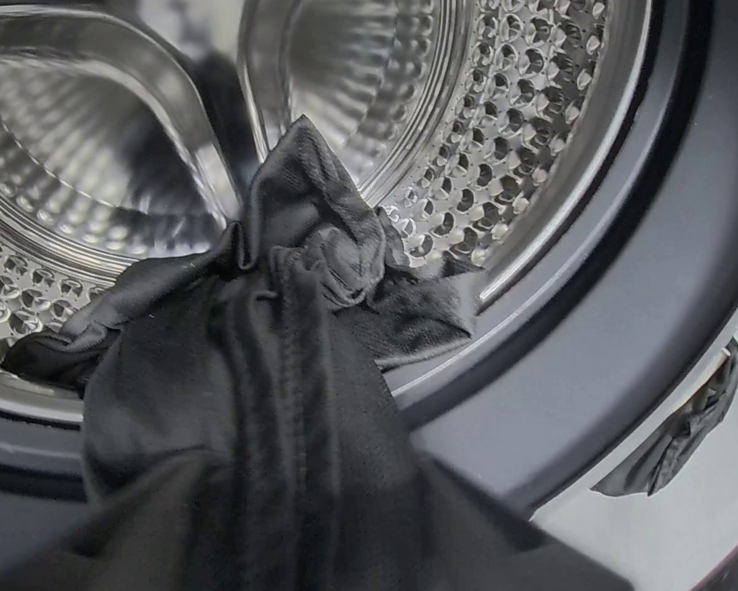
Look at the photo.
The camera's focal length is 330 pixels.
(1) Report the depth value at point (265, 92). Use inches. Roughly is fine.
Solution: 9 inches or so.
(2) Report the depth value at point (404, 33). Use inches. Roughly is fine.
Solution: 10 inches or so.
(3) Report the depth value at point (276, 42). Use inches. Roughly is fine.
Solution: 8 inches or so.
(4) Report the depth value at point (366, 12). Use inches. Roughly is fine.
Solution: 9 inches or so.
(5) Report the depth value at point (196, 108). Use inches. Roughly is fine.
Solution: 8 inches or so.
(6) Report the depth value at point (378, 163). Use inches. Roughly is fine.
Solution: 13 inches or so.
